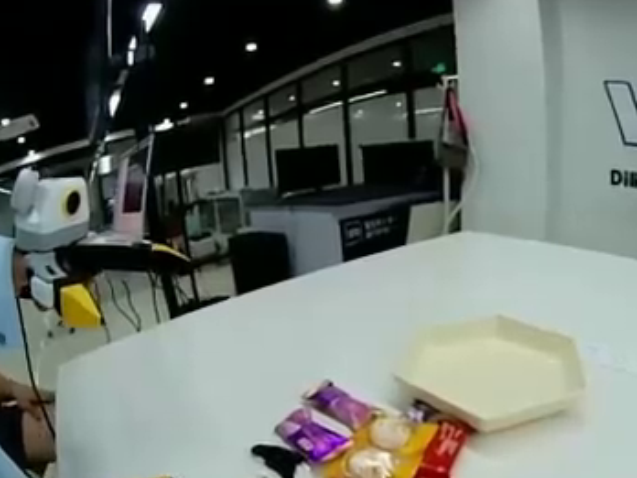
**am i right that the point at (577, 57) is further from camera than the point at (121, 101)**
No.

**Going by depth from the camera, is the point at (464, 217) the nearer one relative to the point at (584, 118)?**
No.

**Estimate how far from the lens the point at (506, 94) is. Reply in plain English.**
I'd say 2.32m.

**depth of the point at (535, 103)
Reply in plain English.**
Close to 2.16m.

